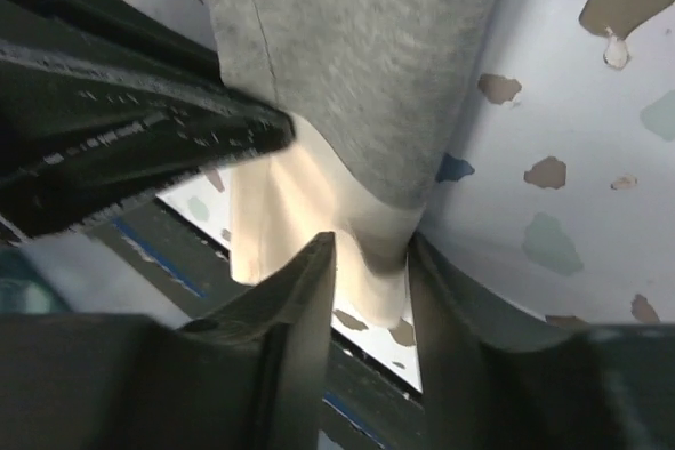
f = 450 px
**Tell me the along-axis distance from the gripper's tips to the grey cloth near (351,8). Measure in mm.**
Moving straight along its axis, the tool tip reaches the level of the grey cloth near (351,8) after 21 mm.

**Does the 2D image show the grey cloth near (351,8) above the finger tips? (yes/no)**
Yes.

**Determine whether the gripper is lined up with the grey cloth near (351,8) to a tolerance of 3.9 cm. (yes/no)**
No

